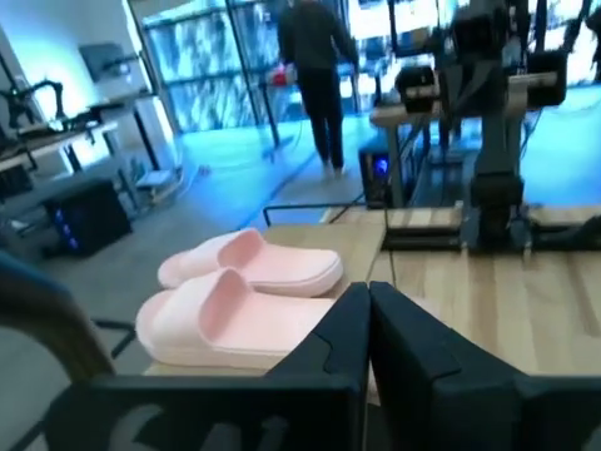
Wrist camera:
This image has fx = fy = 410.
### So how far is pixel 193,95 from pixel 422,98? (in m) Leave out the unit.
5.23

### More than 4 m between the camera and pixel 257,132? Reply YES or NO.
YES

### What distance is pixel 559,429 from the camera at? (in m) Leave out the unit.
0.03

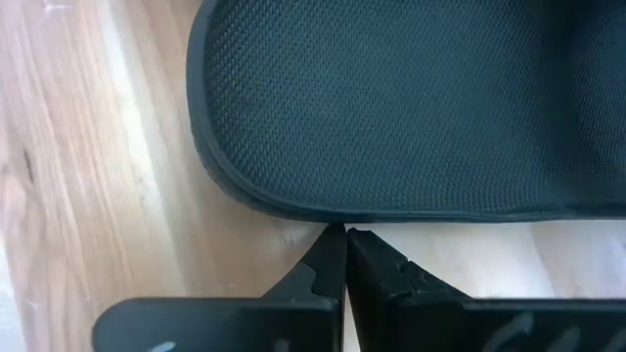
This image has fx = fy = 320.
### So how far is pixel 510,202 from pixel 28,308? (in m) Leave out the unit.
0.16

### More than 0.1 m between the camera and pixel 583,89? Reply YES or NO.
YES

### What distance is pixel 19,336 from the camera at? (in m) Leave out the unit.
0.09

